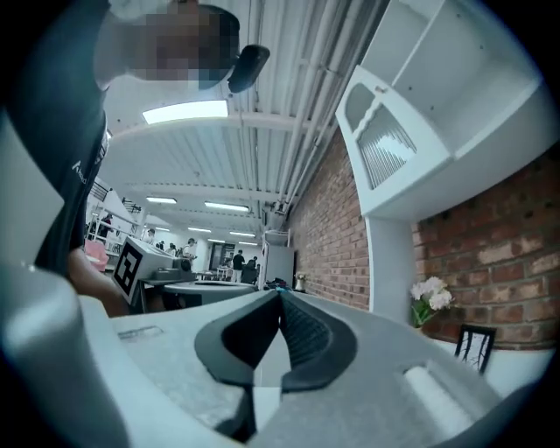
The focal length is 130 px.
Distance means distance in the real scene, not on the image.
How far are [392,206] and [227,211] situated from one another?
4.05 metres

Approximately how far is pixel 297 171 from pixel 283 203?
1.21 meters

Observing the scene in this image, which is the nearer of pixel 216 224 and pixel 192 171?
pixel 192 171

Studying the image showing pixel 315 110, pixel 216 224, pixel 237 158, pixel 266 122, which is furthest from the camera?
pixel 216 224

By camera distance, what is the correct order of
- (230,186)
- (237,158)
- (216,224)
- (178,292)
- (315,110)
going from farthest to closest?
(216,224) → (230,186) → (237,158) → (315,110) → (178,292)

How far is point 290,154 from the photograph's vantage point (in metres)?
1.71

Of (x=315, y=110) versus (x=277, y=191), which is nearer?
(x=315, y=110)

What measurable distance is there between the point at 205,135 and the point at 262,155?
3.411 ft

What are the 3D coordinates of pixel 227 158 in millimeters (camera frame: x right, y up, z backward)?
(-1033, 1242, -2309)

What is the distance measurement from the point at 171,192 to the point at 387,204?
4.40 metres

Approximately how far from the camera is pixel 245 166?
8.276 ft

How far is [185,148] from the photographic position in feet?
6.46

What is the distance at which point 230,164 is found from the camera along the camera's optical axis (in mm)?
2447

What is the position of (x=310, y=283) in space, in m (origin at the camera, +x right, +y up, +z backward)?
(0.398, -0.806, -1.657)

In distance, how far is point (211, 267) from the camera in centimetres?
402.0

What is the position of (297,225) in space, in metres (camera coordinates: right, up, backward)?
(0.366, -0.050, -2.741)

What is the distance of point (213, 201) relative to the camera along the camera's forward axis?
134.62 inches

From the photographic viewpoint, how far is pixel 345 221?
1.04 meters

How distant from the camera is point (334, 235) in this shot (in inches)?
47.28

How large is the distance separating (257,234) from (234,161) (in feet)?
8.16

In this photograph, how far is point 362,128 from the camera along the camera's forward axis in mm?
391

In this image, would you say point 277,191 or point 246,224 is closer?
point 277,191

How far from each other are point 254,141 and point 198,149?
1097 millimetres
